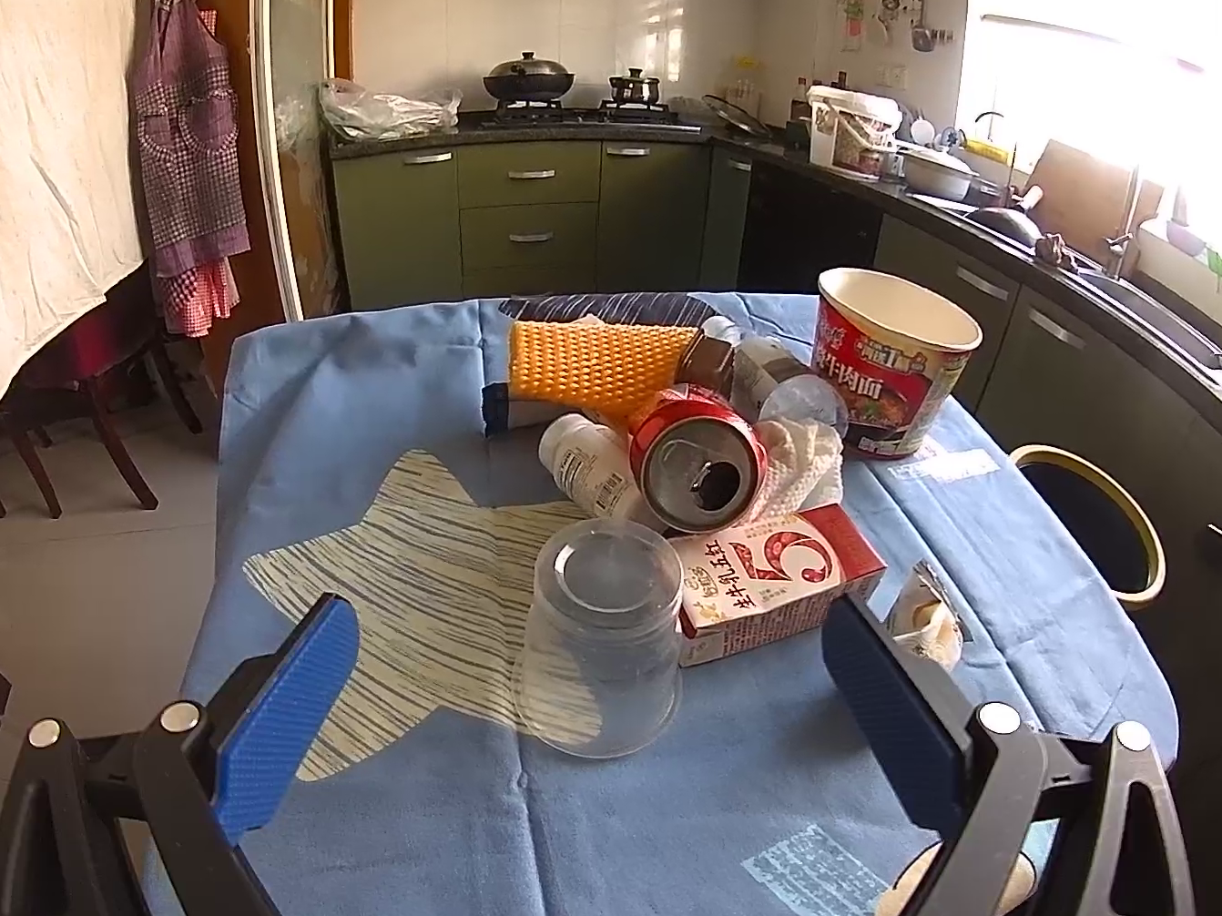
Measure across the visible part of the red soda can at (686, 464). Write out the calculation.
Real span ≈ 5.8 cm
Opposite edges: (646, 499), (742, 418)
Span in the image = √((742 − 646)² + (499 − 418)²) = 126 px
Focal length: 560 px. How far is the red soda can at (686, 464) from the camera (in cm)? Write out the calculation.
Distance from the camera = focal length × real span / span in the image = 560 × 5.8 / 126 = 25.8 cm
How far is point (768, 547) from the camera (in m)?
0.27
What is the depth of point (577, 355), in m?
0.36
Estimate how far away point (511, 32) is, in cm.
178.0
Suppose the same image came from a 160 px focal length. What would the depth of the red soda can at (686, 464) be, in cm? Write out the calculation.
Distance from the camera = focal length × real span / span in the image = 160 × 5.8 / 126 = 7.4 cm
